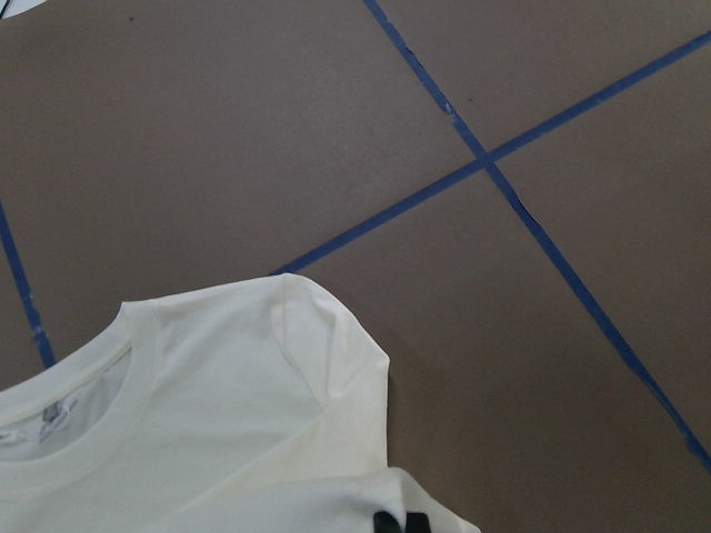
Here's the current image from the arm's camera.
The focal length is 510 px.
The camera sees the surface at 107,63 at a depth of 51 cm.
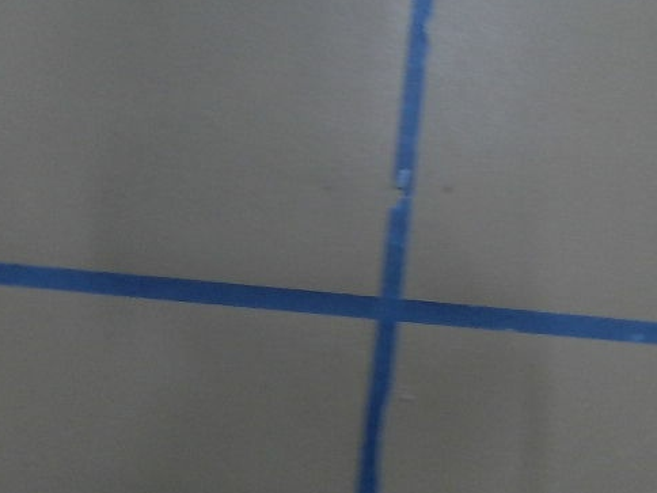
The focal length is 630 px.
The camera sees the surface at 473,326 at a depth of 28 cm.
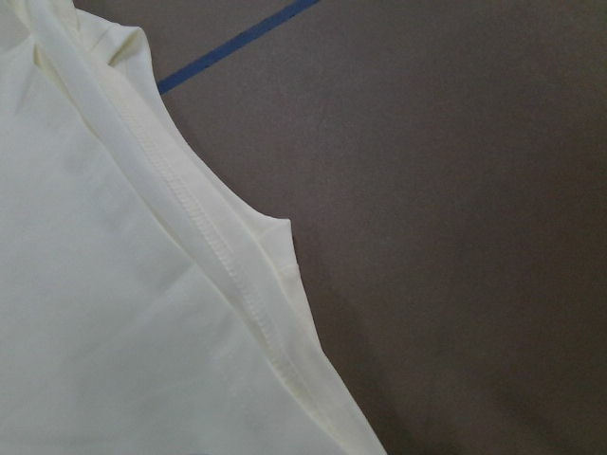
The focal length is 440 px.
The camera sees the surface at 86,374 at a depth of 19 cm.
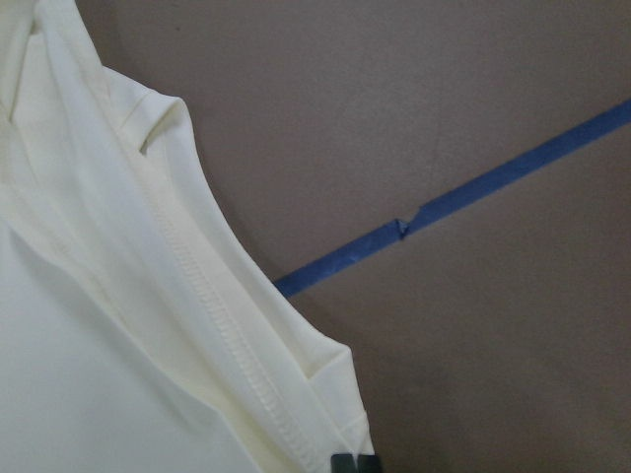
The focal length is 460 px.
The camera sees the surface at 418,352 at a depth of 19 cm.
